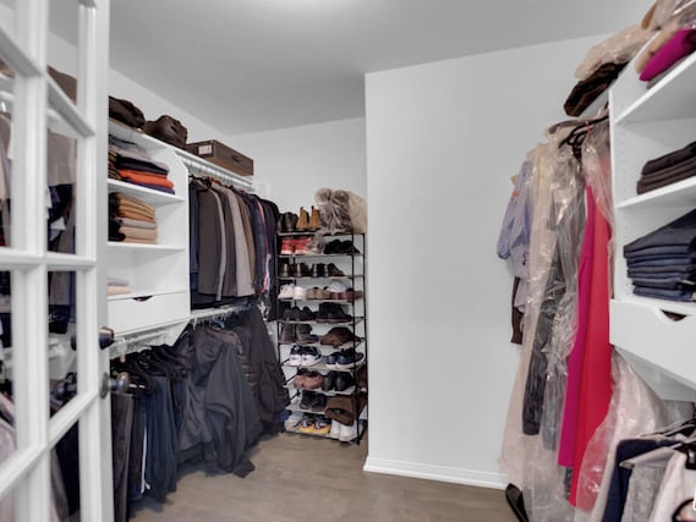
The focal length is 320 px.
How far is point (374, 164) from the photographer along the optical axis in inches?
74.7

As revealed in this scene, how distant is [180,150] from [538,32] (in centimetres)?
207

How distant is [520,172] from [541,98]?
20.0 inches

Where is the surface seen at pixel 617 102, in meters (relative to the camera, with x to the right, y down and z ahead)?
(0.83, -0.49, 0.94)

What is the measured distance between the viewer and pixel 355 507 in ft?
5.21

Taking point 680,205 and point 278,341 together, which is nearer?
point 680,205

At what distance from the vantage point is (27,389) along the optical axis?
532mm

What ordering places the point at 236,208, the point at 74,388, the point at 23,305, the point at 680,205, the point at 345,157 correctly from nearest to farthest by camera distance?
1. the point at 23,305
2. the point at 74,388
3. the point at 680,205
4. the point at 236,208
5. the point at 345,157

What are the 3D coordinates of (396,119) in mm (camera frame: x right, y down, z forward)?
(294, -842, 1862)

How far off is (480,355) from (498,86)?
1.49 meters

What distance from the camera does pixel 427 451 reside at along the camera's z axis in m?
1.81

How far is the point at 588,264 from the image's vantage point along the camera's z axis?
104 centimetres

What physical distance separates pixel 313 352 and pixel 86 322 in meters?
1.77

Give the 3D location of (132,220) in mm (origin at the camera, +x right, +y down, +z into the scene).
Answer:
(-1108, -208, 1680)

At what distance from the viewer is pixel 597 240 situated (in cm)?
101

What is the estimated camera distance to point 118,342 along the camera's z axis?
5.24 feet

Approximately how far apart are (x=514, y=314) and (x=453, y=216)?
0.62m

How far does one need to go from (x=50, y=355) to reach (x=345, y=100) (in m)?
2.16

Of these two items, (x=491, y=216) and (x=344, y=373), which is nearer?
(x=491, y=216)

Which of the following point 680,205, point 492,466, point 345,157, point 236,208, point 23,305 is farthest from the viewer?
point 345,157

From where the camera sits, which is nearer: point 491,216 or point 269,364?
point 491,216

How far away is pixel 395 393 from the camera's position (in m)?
1.87

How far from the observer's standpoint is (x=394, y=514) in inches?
60.6
